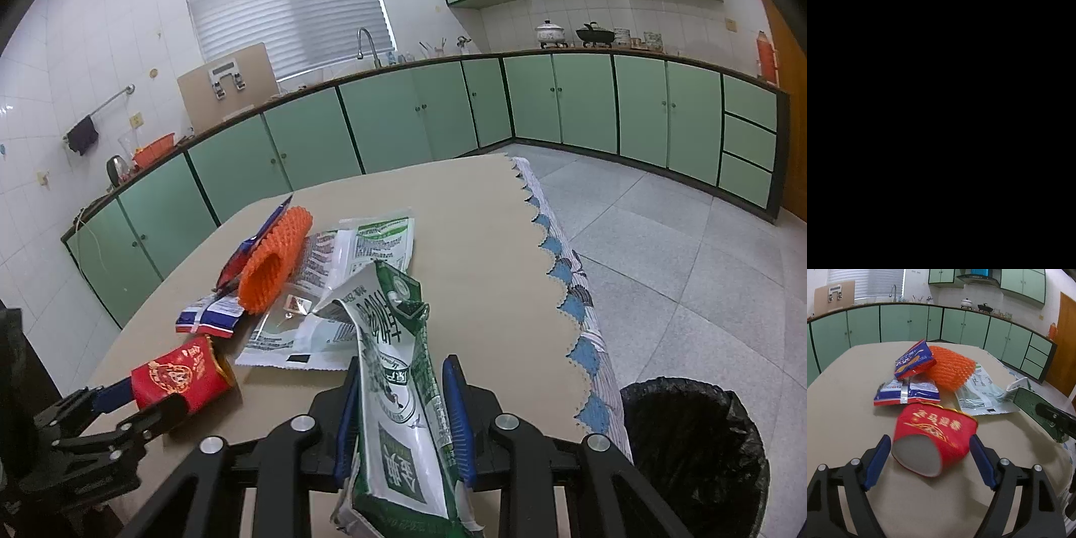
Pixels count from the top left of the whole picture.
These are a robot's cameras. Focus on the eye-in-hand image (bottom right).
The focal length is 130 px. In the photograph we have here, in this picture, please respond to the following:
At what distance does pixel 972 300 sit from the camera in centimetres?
202.6

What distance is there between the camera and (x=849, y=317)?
0.871 meters

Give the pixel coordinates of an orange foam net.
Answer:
[950, 366]

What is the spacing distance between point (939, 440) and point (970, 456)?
2.61 inches

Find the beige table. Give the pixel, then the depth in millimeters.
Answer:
(836,397), 181 millimeters

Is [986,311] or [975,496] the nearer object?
[975,496]

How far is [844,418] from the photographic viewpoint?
151 millimetres

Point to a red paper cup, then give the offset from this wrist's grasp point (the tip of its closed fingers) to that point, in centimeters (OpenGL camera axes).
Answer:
[936,434], offset (0.7, 1.1, 3.0)

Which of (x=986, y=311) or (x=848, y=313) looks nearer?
(x=848, y=313)

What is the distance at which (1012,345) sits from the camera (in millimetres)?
1688

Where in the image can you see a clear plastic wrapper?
(981, 395)

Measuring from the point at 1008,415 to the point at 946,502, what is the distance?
0.170 meters

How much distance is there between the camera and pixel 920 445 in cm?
9.9

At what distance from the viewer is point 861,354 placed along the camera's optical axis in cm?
34.3

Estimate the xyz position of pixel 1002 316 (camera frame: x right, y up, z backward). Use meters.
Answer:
(1.095, 1.496, -1.615)

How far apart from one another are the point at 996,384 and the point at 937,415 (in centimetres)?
21.3

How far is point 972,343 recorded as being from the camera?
2101mm

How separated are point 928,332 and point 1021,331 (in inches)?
64.12

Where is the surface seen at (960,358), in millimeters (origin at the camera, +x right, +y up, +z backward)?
(30, 69, -186)

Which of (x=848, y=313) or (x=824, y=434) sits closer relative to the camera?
(x=824, y=434)

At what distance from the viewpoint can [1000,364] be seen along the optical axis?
373mm
